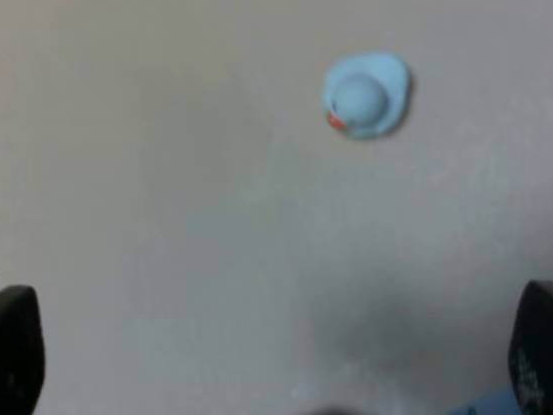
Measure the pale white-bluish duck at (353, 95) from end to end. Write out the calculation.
True size: about 4.4 cm
Opposite edges: (323, 95), (408, 95)
Apparent size = 408 - 323 = 85 px
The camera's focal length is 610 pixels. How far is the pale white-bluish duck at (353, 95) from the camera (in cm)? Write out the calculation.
Distance = focal length * true size / apparent size = 610 * 4.4 / 85 = 31.6 cm
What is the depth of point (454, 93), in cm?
32.7
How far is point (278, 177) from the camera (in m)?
0.32
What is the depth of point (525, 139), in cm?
32.1
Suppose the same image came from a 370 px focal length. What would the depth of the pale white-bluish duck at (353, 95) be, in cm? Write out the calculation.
Distance = focal length * true size / apparent size = 370 * 4.4 / 85 = 19.2 cm
